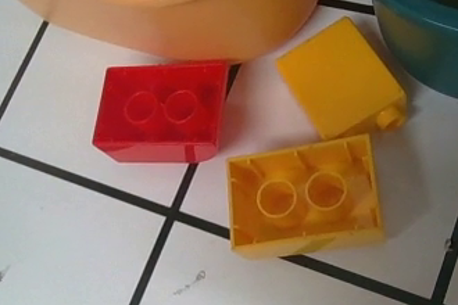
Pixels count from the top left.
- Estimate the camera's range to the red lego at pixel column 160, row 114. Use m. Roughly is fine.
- About 0.20 m.
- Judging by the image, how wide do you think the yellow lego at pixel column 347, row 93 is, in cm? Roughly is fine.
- About 3 cm.
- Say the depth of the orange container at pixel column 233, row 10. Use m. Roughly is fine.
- About 0.17 m.
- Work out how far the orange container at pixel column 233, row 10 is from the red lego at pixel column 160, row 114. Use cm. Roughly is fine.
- About 5 cm.
